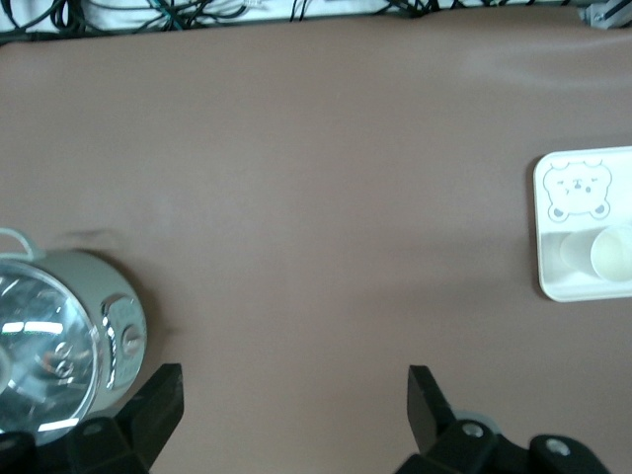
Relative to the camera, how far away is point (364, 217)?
0.577 metres

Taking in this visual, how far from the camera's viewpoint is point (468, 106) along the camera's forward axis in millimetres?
571

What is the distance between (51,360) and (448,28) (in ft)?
2.453

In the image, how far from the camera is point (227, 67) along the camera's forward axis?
0.574 m

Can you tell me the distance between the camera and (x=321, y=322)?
1.909 feet

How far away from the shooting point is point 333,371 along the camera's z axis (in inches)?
22.98

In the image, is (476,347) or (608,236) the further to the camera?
(476,347)

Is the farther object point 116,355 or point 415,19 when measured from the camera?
point 415,19

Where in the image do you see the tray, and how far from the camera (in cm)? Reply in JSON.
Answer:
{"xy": [542, 227], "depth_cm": 56.9}

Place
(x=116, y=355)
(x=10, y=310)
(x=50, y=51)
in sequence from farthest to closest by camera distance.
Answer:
(x=50, y=51) → (x=10, y=310) → (x=116, y=355)

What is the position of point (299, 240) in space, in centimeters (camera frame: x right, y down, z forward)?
(-2.9, -0.1, 57.9)

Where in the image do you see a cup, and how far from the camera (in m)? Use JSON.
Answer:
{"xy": [614, 253], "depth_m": 0.488}

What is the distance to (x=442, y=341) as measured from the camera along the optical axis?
58.0cm

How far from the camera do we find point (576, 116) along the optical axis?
22.39 inches

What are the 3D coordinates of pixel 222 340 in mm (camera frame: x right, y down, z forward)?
(-148, 151, 585)

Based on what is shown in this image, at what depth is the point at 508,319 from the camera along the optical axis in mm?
578

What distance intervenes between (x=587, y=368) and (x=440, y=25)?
0.566 metres

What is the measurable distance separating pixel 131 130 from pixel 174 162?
0.081 m

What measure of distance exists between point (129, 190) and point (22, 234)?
0.511 ft
